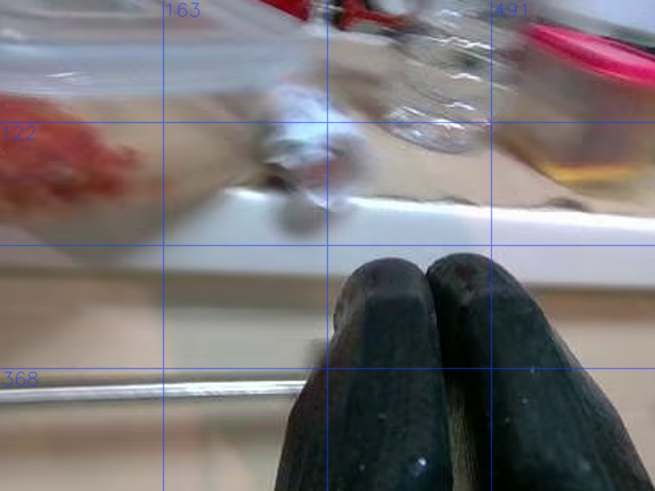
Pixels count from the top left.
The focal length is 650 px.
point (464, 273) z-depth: 85mm
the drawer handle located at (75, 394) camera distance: 264mm
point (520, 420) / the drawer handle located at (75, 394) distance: 238mm
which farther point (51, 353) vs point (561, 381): point (51, 353)
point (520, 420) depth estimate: 62mm
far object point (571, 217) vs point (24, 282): point (571, 217)
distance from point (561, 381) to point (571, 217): 240mm
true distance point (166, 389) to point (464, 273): 213mm
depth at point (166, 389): 273mm
